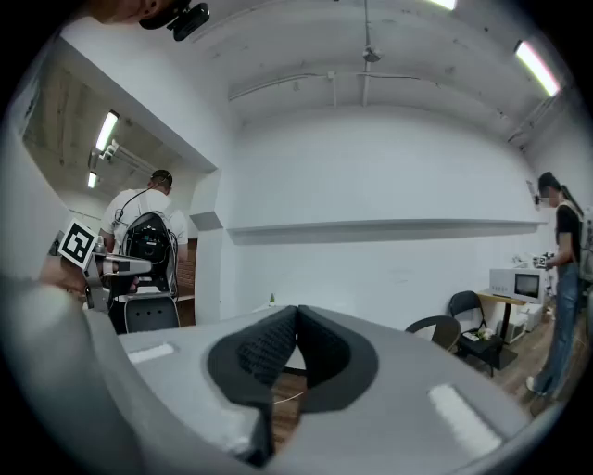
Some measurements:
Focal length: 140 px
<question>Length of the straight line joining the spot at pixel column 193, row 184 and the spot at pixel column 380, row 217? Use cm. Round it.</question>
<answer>278 cm</answer>
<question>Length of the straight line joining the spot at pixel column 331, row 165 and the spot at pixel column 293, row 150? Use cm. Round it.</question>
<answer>50 cm</answer>
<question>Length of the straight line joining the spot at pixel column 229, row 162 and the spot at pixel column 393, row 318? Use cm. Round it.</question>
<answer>246 cm</answer>
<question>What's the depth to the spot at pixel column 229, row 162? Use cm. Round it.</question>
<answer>152 cm</answer>
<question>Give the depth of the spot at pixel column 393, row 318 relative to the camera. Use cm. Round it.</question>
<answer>103 cm</answer>
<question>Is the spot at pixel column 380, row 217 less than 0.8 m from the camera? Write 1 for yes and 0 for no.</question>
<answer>0</answer>
